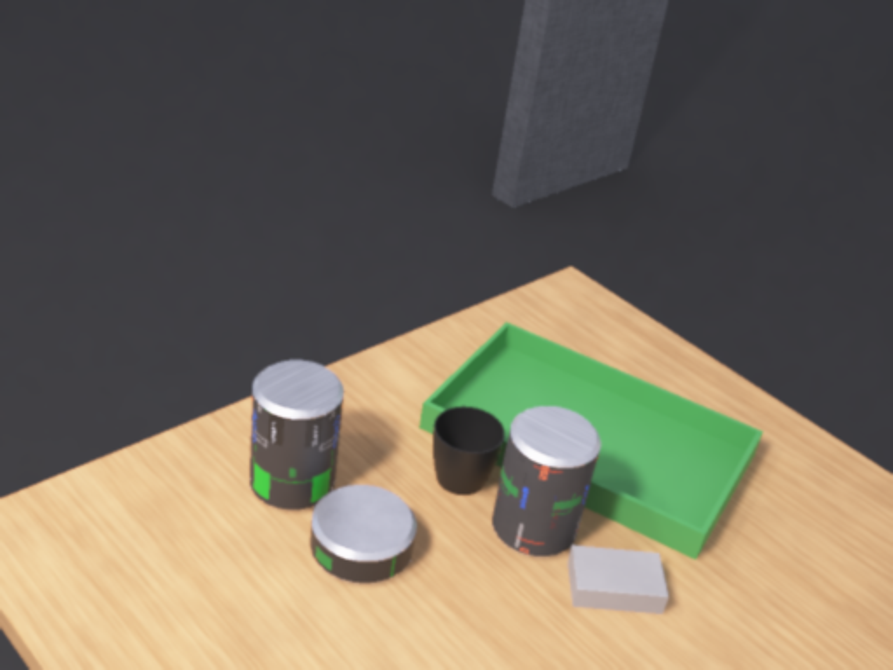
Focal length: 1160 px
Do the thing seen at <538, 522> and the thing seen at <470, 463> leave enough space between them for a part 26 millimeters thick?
Nope.
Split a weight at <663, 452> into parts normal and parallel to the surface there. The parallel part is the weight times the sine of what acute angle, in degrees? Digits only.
0
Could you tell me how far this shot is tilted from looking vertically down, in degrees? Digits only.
55
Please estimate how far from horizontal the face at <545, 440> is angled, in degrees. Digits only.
0
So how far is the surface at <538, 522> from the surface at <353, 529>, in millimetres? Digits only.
151
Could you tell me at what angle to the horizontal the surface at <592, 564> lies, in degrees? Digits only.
0
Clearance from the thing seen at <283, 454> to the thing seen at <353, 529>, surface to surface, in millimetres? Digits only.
14
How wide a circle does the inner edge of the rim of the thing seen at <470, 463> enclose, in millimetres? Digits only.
60
